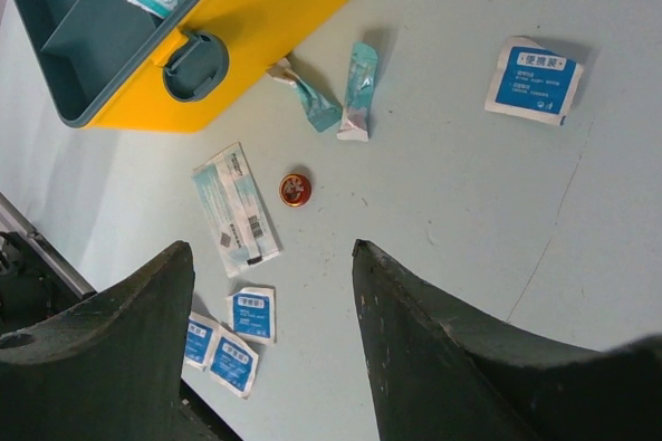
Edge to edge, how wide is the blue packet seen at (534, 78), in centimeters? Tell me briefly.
The real width of the blue packet seen at (534, 78) is roughly 4.8 centimeters.
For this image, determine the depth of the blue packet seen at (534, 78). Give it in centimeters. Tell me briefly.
The depth of the blue packet seen at (534, 78) is 28.8 centimeters.
